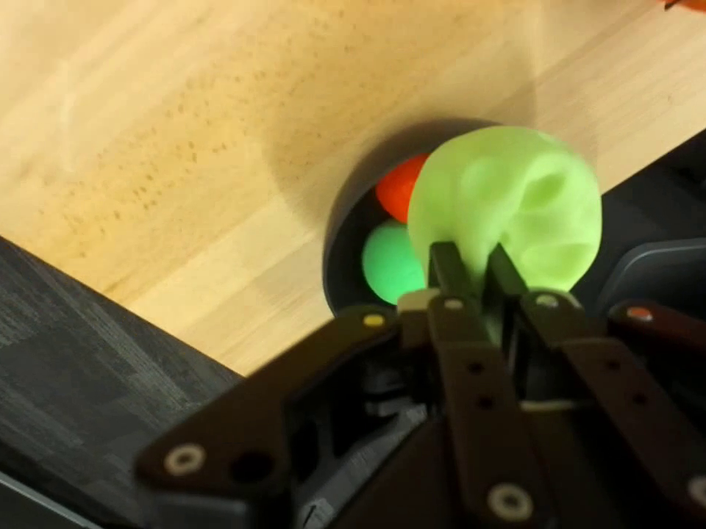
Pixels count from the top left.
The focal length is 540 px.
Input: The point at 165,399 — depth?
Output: about 70.6 in
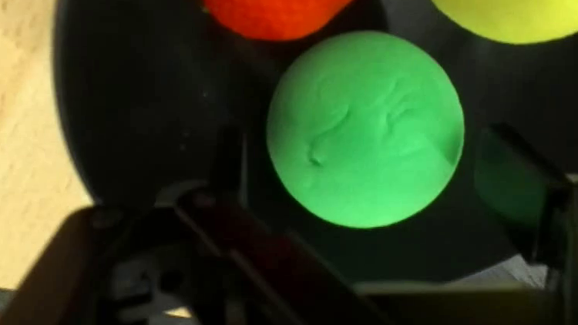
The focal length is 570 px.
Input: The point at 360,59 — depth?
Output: about 6.0 in
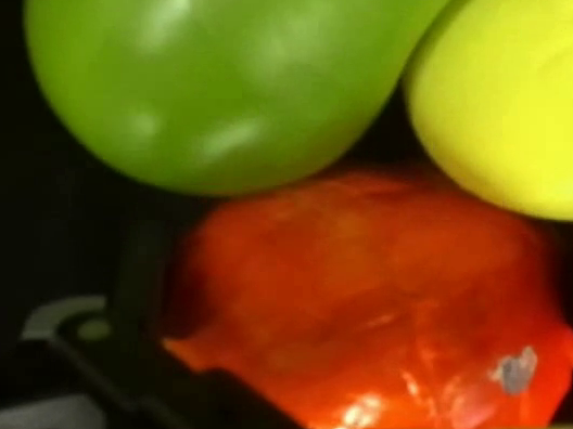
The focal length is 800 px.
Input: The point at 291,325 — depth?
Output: about 5.3 in
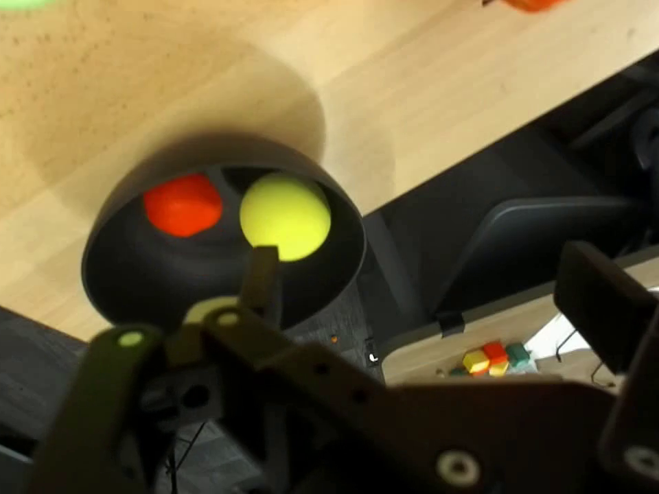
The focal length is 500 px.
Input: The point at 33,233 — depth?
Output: about 13.1 in
